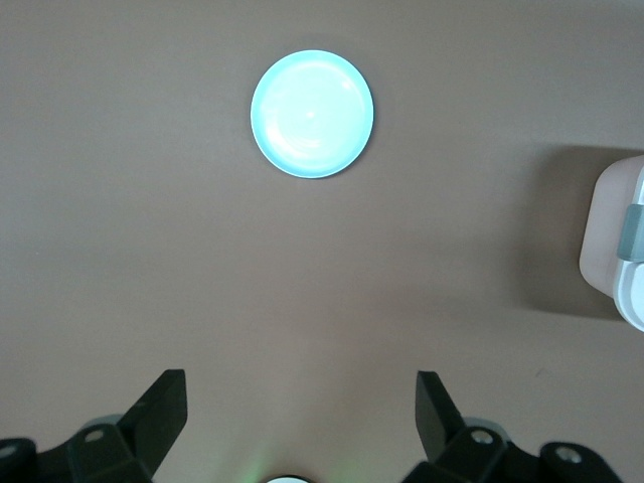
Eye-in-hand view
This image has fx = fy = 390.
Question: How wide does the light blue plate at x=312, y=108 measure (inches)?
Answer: 7.2 in

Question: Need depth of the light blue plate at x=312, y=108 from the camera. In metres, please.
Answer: 0.591 m

